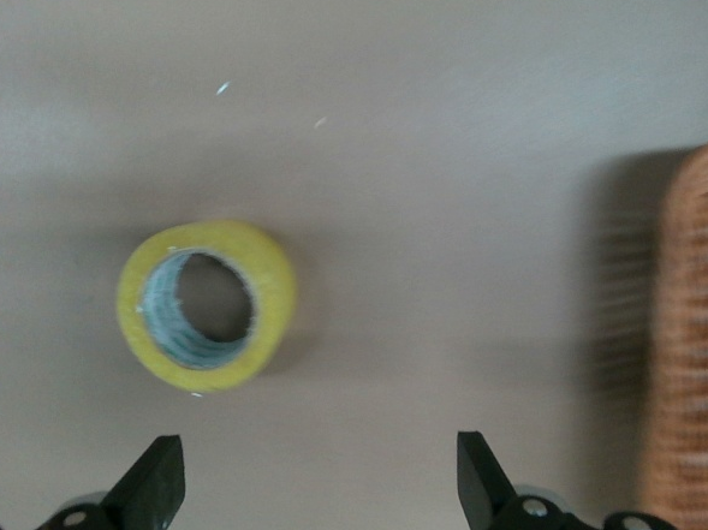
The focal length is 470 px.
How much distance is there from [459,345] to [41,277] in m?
0.303

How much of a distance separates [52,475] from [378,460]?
0.835ft

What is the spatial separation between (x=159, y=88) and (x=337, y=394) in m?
0.241

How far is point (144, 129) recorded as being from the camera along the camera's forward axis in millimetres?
311

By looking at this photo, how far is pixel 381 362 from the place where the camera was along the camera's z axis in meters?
0.325

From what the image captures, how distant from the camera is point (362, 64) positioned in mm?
295

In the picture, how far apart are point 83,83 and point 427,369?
0.993 ft

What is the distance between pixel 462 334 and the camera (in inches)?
12.49

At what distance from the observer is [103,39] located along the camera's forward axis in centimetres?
30.4

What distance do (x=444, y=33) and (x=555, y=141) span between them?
0.097 m

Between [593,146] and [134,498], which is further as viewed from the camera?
[593,146]

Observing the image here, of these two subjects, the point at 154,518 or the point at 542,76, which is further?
the point at 542,76

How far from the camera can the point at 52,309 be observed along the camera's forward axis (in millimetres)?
336

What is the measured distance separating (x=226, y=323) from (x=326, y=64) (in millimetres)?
186

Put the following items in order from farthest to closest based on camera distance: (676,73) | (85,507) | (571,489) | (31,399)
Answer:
(31,399) → (571,489) → (676,73) → (85,507)

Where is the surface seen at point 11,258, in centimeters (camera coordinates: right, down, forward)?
(-24.8, -0.4, 33.2)

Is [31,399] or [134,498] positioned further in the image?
[31,399]

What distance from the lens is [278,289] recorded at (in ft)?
0.963

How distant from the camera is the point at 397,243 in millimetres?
311

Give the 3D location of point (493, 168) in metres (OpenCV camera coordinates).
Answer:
(0.089, -0.062, 0.299)

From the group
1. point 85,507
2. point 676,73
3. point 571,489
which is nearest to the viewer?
point 85,507

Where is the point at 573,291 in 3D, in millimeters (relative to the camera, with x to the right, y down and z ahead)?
(145, 17, 305)

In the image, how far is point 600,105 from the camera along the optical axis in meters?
0.288
